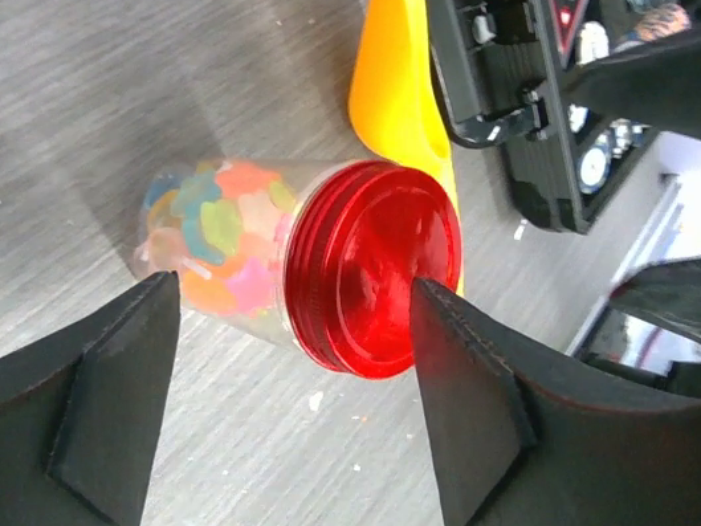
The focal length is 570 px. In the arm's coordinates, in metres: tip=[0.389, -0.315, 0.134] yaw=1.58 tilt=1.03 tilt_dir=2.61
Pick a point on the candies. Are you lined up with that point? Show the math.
Candies: pixel (207, 229)
Spot straight below the gripper: (279, 282)
Offset right in the image ~ 0.006 m (measured in the arm's xy plane; from this camera angle, the point appears left of the landing spot)
Offset up in the image ~ 0.012 m
Image right, in the arm's axes = (cos(yaw), sin(yaw)) = (cos(1.58), sin(1.58)) = (-0.009, 1.000)
Image up, in the arm's axes = (-sin(yaw), cos(yaw)) = (-1.000, -0.009)
Move = offset right * image right + offset up * image up = 0.006 * (-0.009, 1.000) + 0.012 * (-1.000, -0.009) = (-0.012, 0.006) m
New position = tip + move = (0.389, -0.315) + (-0.012, 0.006) = (0.377, -0.309) m
Length of the move = sqrt((-0.012)**2 + 0.006**2) = 0.013 m
Lined up (within 0.02 m)? 0.013 < 0.02, so yes
